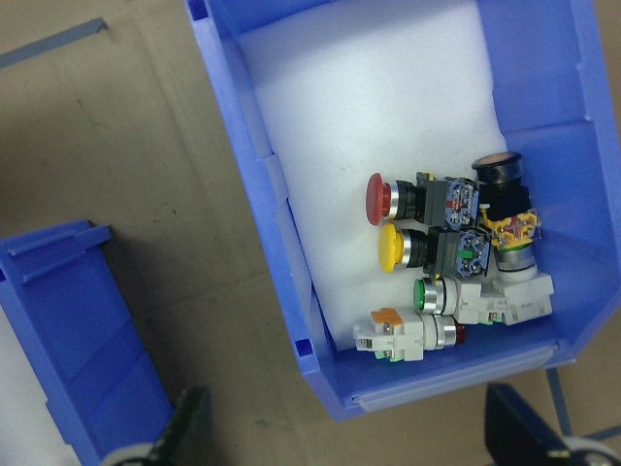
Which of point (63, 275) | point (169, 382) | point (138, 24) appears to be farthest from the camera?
point (169, 382)

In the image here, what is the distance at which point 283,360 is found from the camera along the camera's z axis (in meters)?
0.401

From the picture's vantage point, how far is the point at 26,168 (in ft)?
1.212

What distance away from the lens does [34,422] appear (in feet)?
1.262

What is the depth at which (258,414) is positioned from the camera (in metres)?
0.410

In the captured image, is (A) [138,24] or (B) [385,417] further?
(B) [385,417]

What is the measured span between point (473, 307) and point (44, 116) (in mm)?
369

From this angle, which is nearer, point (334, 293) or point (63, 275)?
point (63, 275)

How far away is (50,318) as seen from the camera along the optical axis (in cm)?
27.7

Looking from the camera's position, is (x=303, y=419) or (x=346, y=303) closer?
(x=346, y=303)

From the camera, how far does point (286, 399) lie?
16.05 inches

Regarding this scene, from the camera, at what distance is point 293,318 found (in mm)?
264

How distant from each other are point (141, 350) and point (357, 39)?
0.312 meters

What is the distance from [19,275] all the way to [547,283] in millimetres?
352

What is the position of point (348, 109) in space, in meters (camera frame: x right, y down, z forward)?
(0.026, -0.093, 0.339)

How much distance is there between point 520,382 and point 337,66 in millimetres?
317

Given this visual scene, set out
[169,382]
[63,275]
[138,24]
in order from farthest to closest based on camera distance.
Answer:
[169,382] > [138,24] > [63,275]

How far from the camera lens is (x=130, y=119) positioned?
14.30 inches

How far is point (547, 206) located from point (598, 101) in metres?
0.085

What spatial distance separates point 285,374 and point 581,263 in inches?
9.95

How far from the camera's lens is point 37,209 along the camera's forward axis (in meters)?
0.375

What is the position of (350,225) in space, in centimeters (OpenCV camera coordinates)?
(2.9, -0.5, 35.6)

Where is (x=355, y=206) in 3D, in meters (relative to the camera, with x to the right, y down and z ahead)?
(0.032, -0.021, 0.353)
